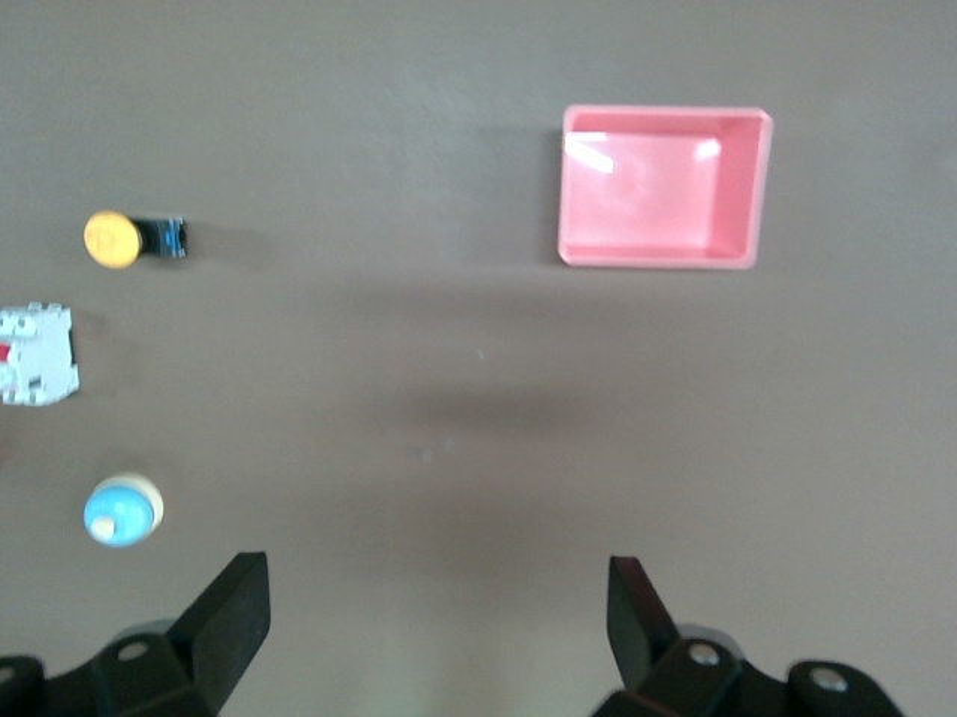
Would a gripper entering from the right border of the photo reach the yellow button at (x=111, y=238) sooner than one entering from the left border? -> No
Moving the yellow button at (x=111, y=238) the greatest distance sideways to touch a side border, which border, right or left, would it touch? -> Right
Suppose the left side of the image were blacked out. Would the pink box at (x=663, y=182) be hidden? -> No
